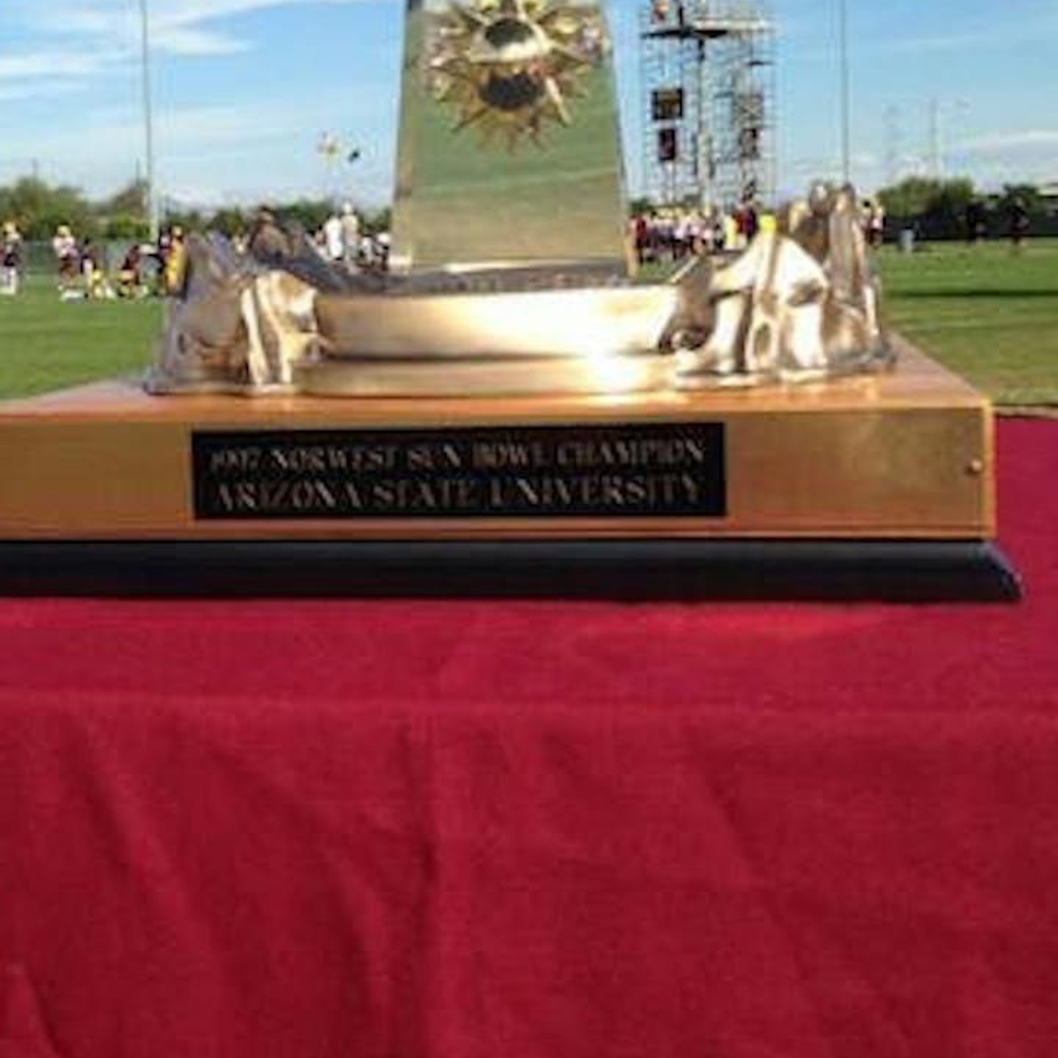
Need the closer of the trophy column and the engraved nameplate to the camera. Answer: engraved nameplate
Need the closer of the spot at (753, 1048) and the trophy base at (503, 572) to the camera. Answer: spot at (753, 1048)
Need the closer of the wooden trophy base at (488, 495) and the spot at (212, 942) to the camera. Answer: spot at (212, 942)
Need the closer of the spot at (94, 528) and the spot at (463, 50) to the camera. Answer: spot at (94, 528)
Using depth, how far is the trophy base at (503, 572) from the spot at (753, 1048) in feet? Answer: 1.0
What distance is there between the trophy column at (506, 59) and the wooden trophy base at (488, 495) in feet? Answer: 1.4
